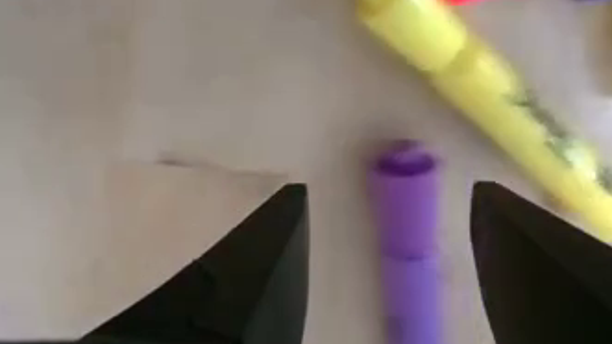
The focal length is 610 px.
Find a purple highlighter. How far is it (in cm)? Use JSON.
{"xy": [403, 180], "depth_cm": 16.3}
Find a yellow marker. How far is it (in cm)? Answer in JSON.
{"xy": [407, 15], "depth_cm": 14.4}
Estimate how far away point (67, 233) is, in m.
0.142
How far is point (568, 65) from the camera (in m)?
0.184
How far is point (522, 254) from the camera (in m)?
0.083
